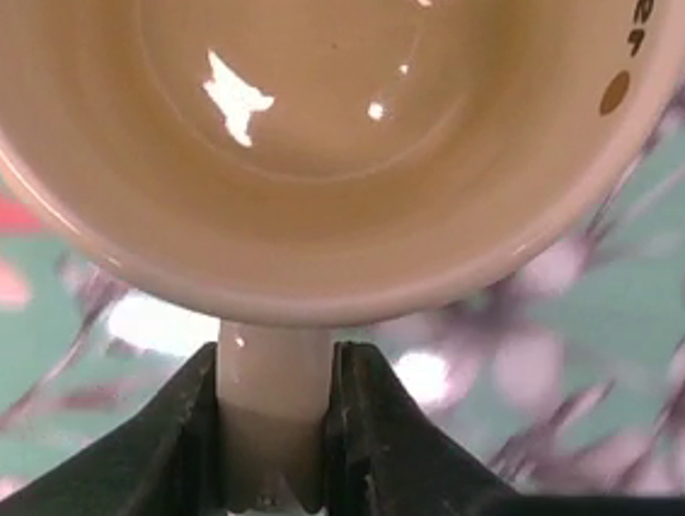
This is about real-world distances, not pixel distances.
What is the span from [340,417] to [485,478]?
0.03 meters

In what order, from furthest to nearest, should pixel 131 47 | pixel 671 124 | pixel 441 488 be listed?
pixel 671 124, pixel 131 47, pixel 441 488

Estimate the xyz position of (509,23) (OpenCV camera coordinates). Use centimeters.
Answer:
(2.1, -2.9, 11.9)

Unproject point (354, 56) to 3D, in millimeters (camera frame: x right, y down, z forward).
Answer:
(2, -27, 126)

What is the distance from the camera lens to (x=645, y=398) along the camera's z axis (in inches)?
8.25

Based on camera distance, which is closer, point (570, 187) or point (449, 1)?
point (570, 187)

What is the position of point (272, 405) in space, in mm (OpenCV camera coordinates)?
(-9, 20, 126)

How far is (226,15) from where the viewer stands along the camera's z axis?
0.12m

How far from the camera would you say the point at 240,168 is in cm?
12.6

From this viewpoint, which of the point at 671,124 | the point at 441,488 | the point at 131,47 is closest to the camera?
the point at 441,488

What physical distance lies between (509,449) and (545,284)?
0.04 m

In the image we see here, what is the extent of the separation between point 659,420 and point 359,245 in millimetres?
135

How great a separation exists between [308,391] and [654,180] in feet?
0.34

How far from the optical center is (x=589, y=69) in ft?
0.33

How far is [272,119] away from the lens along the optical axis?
12.7 cm

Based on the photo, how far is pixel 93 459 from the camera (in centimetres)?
9.3

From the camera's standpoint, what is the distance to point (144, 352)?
211mm

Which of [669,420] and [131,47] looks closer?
[131,47]

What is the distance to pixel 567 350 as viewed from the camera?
207 millimetres

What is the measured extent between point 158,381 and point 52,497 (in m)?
0.13

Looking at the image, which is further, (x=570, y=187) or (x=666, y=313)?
(x=666, y=313)

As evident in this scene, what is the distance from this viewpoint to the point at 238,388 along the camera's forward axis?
4.95 inches
